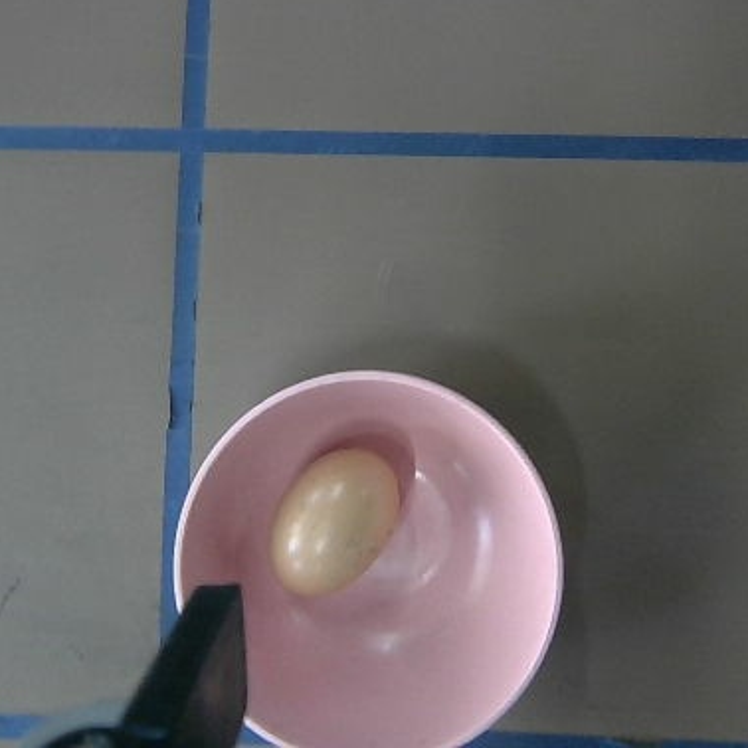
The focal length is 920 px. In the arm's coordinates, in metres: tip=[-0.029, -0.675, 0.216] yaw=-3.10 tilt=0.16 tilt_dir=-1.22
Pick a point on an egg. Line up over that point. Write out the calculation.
Egg: at (337, 511)
Spot straight below the gripper: (506, 460)
Error right in the image ≈ -0.063 m
Error up in the image ≈ -0.021 m
Image right, in the arm's axes = (cos(yaw), sin(yaw)) = (cos(-3.10), sin(-3.10)) = (-0.999, -0.042)
Image up, in the arm's axes = (-sin(yaw), cos(yaw)) = (0.042, -0.999)
Move = error right × image right + error up × image up = -0.063 × (-0.999, -0.042) + (-0.021) × (0.042, -0.999) = (0.062, 0.024) m
Goal = tip + move = (-0.029, -0.675) + (0.062, 0.024) = (0.033, -0.651) m
Length of the move = √(0.062² + 0.024²) = 0.066 m
Already lined up (within 0.02 m)? 0.066 ≥ 0.02, so no
